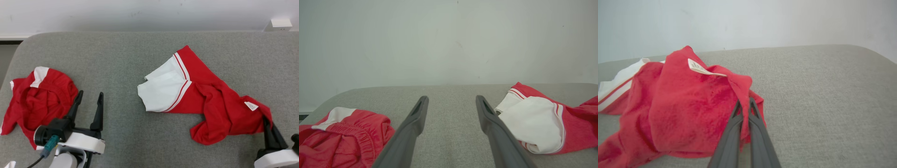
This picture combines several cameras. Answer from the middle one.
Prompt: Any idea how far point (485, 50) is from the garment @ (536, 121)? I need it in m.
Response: Just about 0.448 m.

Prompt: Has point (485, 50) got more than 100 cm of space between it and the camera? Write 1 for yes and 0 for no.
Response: 0

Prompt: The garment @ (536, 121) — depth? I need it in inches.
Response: I'd say 7.9 in.

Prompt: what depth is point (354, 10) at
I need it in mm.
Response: Maybe 437 mm.

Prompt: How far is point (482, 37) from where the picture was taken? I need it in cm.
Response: Close to 55.0 cm.

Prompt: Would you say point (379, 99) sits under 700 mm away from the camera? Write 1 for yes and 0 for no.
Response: 1

